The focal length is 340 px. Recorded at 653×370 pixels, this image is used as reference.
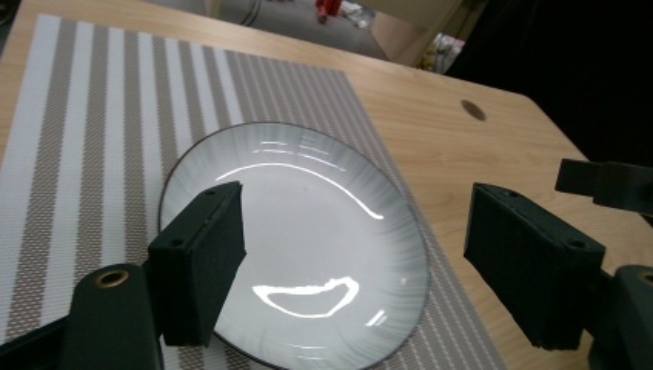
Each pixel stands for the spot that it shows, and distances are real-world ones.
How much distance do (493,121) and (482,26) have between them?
47.78 inches

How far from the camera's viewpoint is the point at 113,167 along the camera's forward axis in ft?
0.701

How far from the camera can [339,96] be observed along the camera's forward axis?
1.255 ft

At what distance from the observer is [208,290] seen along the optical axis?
0.245 ft

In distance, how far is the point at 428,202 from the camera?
33.1cm

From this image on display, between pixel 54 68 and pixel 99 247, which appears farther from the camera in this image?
pixel 54 68

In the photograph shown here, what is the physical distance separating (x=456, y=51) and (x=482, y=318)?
210.4 centimetres

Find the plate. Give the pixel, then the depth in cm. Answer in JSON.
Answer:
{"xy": [308, 232], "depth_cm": 24.6}

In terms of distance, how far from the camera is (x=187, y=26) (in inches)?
13.49

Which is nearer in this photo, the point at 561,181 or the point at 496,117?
the point at 561,181

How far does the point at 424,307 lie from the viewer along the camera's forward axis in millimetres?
208

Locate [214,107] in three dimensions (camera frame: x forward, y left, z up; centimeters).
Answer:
(28.6, 9.6, 6.7)

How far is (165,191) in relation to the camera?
0.599ft

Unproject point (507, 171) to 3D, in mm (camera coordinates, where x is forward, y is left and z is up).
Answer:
(444, -241, 18)

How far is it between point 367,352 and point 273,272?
0.244ft

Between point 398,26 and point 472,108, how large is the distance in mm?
1883

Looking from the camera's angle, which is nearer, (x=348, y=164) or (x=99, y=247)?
(x=99, y=247)

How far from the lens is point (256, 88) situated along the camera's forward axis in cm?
32.7
